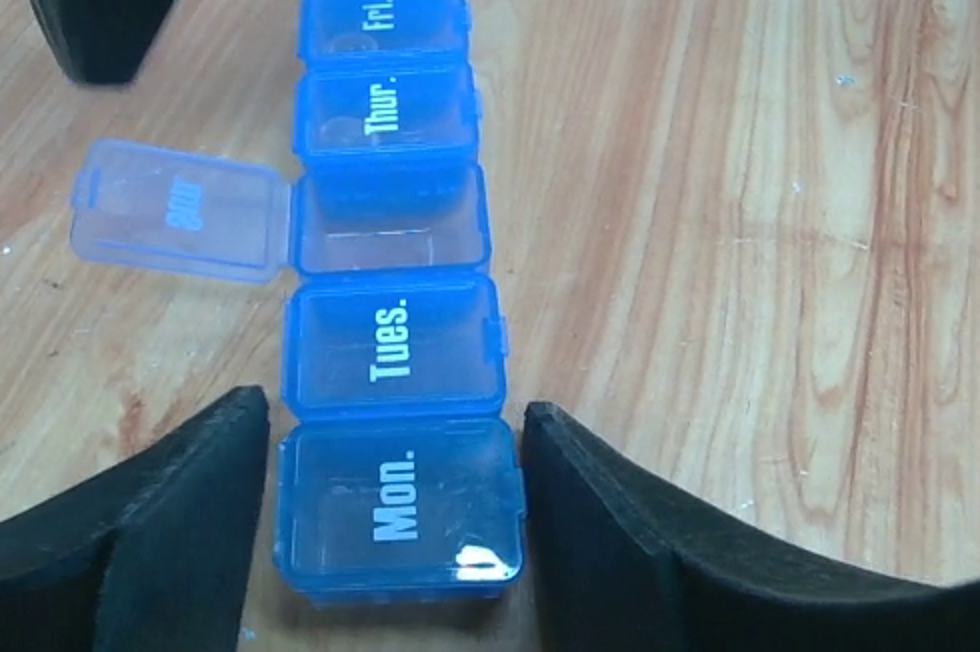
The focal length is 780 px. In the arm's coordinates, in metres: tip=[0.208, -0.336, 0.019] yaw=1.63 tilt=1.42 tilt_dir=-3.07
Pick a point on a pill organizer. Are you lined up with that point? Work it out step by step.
Pill organizer: at (395, 511)
Going straight down, the gripper lands at: (382, 410)
Offset right in the image ≈ 0.004 m
Offset up in the image ≈ -0.024 m
Image right, in the arm's axes = (cos(yaw), sin(yaw)) = (cos(1.63), sin(1.63)) = (-0.059, 0.998)
Image up, in the arm's axes = (-sin(yaw), cos(yaw)) = (-0.998, -0.059)
Move = offset right × image right + offset up × image up = 0.004 × (-0.059, 0.998) + (-0.024) × (-0.998, -0.059) = (0.024, 0.005) m
Goal = tip + move = (0.208, -0.336) + (0.024, 0.005) = (0.232, -0.331) m
Distance to move = √(0.024² + 0.005²) = 0.025 m
Lined up (within 0.02 m)? 0.025 ≥ 0.02, so no
